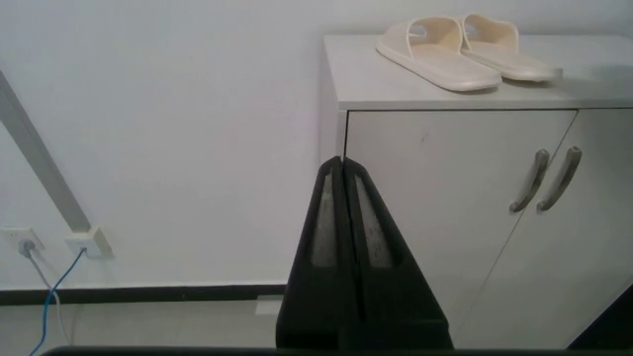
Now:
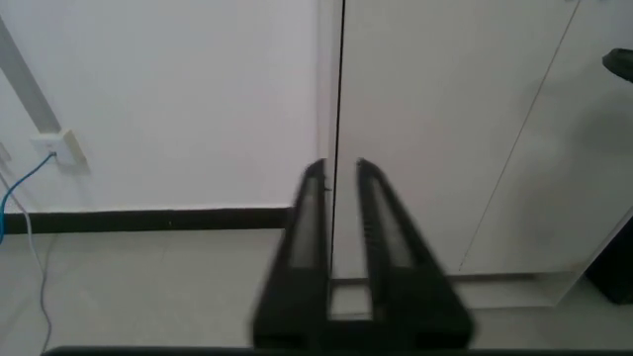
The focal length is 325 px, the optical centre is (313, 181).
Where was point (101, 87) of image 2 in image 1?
[128, 199]
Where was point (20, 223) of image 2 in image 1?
[49, 296]
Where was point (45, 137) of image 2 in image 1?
[77, 237]
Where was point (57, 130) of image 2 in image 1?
[88, 228]
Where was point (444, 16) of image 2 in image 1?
[421, 228]
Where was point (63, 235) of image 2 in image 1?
[87, 304]
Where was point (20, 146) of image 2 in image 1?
[53, 240]
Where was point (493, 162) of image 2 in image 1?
[461, 299]
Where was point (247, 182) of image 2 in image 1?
[254, 265]
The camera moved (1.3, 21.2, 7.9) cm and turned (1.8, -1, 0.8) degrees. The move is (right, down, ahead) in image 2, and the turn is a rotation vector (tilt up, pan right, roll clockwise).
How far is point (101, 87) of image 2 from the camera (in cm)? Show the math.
Match in image 1: (128, 199)
Lens distortion: small
With the camera's turn undone = (128, 199) rotated by (-1.8, 1, -0.8) degrees = (135, 212)
Parallax in y = 212 − 87 = 125 px
Pixels from centre = 212 − 181 = 31 px
Depth = (focal length × move down − pixels from centre × move ahead) / parallax = (325 × 21.2 − 31 × 7.9) / 125 = (6890 − 244.9) / 125 = 6645.1 / 125 = 53.2 cm
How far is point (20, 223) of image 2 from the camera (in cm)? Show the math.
Match in image 1: (49, 296)
Lens distortion: small
With the camera's turn undone = (49, 296) rotated by (-1.8, 1, -0.8) degrees = (57, 310)
Parallax in y = 310 − 223 = 87 px
Pixels from centre = 310 − 181 = 129 px
Depth = (focal length × move down − pixels from centre × move ahead) / parallax = (325 × 21.2 − 129 × 7.9) / 87 = (6890 − 1019.1) / 87 = 5870.9 / 87 = 67.5 cm
